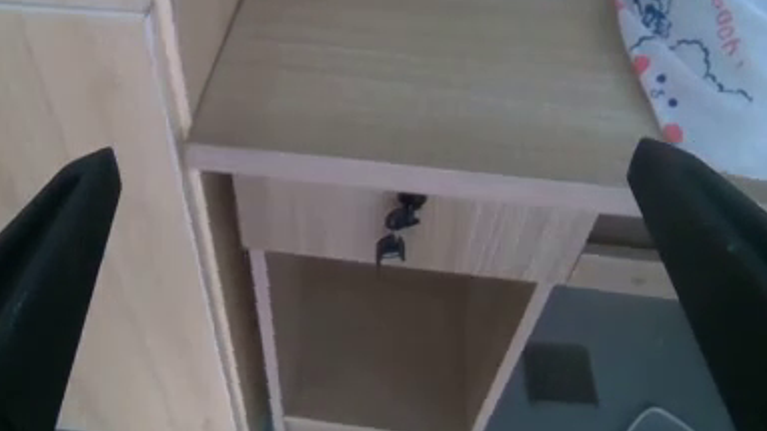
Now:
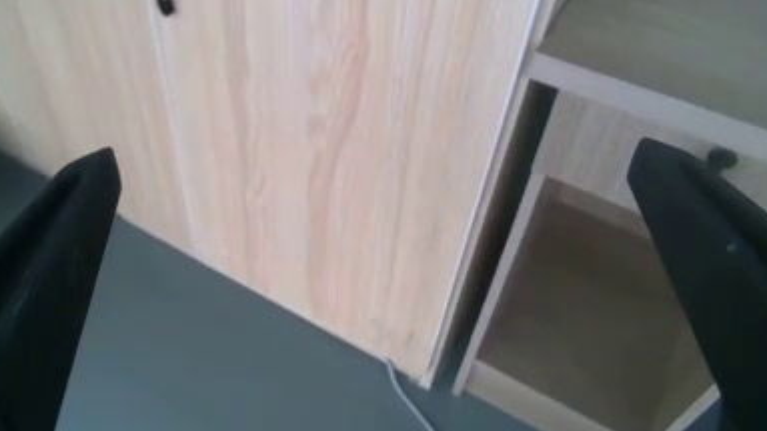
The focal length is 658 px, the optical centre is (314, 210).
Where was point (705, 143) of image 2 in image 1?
[389, 192]
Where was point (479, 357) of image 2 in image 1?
[287, 414]
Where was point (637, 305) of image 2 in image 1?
[423, 297]
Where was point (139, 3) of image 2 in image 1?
out of view
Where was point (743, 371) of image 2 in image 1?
on the gripper
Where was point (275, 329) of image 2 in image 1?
out of view
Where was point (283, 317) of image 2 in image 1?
out of view
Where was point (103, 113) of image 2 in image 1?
out of view
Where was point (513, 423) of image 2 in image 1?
out of view
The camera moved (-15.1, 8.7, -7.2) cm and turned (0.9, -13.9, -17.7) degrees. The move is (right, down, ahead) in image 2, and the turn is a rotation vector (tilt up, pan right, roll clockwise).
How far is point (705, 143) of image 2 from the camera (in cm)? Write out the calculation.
In image 1: (389, 192)
Lens distortion: small
Without the rotation = (389, 192) rotated by (-0.9, 13.9, 17.7) degrees = (557, 252)
Parallax in x = 557 - 705 = -148 px
Pixels from centre = 557 - 314 = 243 px
Depth = (focal length × move right - pixels from centre × move ahead) / parallax = (658 × (-15.1) - 243 × (-7.2)) / (-148) = (-9935.8 - (-1749.6)) / (-148) = -8186.2 / (-148) = 55.3 cm
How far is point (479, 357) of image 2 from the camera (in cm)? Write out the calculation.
In image 1: (287, 414)
Lens distortion: small
Without the rotation = (287, 414) rotated by (-0.9, 13.9, 17.7) degrees = (382, 434)
Parallax in x = 382 - 479 = -97 px
Pixels from centre = 382 - 314 = 68 px
Depth = (focal length × move right - pixels from centre × move ahead) / parallax = (658 × (-15.1) - 68 × (-7.2)) / (-97) = (-9935.8 - (-489.6)) / (-97) = -9446.2 / (-97) = 97.4 cm
